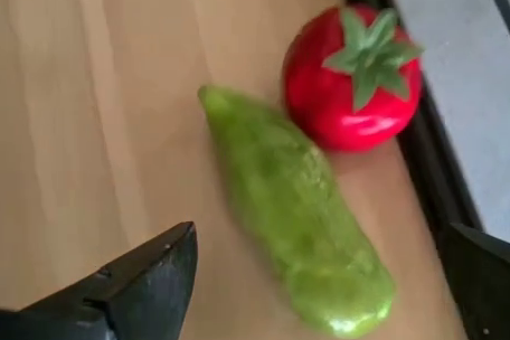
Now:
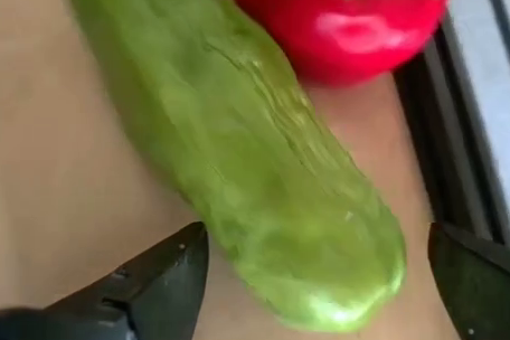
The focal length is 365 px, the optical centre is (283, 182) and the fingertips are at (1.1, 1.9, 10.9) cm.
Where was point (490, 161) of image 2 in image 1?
[465, 188]
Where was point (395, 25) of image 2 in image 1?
[387, 117]
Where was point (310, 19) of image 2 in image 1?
[336, 120]
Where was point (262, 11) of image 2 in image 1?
[307, 115]
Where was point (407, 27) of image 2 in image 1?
[394, 117]
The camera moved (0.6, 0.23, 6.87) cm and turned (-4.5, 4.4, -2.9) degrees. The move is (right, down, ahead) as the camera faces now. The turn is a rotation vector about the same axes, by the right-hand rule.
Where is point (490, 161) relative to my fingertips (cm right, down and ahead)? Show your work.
Match in image 1: (465, 188)
Lens distortion: small
Corrected for the turn = (465, 188) rotated by (4.5, -4.4, 2.9) degrees = (432, 168)
Parallax in x = 432 - 490 = -58 px
Pixels from centre = 432 - 283 = 149 px
Depth = (focal length * move right - pixels from centre * move ahead) / parallax = (365 * 0.6 - 149 * 6.87) / (-58) = (219 - 1023.63) / (-58) = -804.63 / (-58) = 13.9 cm
Right of the camera = (x - centre x) * depth / focal length = (490 - 283) * 13.9 / 365 = 7.9 cm
Down from the camera = (y - centre y) * depth / focal length = (161 - 182) * 13.9 / 365 = -0.8 cm
Offset = (right, down, depth) - fingertips = (7.9, -0.8, 13.9) - (1.1, 1.9, 10.9) = (6.8, -2.7, 3.0) cm
Would the fingertips close on that exact spot? no
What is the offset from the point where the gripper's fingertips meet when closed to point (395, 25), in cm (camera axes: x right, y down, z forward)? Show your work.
Match in image 1: (387, 117)
Lens distortion: small
Corrected for the turn = (387, 117) rotated by (4.5, -4.4, 2.9) degrees = (363, 93)
Parallax in y = 93 - 25 = 68 px
Pixels from centre = 93 - 182 = -89 px
Depth = (focal length * move down - pixels from centre * move ahead) / parallax = (365 * 0.23 - (-89) * 6.87) / 68 = (83.95 - (-611.43)) / 68 = 695.38 / 68 = 10.2 cm
Right of the camera = (x - centre x) * depth / focal length = (395 - 283) * 10.2 / 365 = 3.1 cm
Down from the camera = (y - centre y) * depth / focal length = (25 - 182) * 10.2 / 365 = -4.4 cm
Offset = (right, down, depth) - fingertips = (3.1, -4.4, 10.2) - (1.1, 1.9, 10.9) = (2.0, -6.3, -0.7) cm
Would the fingertips close on that exact spot? no
